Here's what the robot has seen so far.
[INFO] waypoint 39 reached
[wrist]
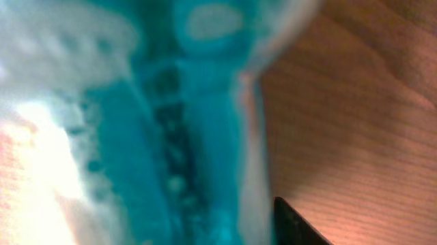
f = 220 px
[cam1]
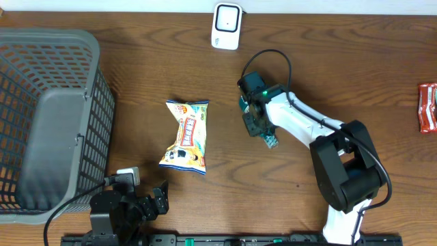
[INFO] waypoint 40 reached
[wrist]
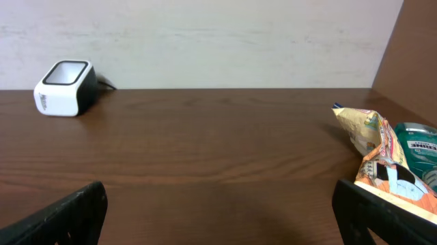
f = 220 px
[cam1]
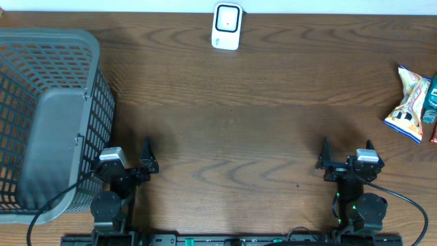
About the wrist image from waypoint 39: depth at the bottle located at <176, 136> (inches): 3.2
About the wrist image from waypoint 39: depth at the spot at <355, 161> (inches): 3.9
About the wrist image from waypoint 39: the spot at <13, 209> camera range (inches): 3.5
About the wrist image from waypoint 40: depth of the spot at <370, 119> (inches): 13.0
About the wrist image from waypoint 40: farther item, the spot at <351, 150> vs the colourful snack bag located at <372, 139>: spot at <351, 150>
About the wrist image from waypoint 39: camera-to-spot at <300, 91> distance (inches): 3.3
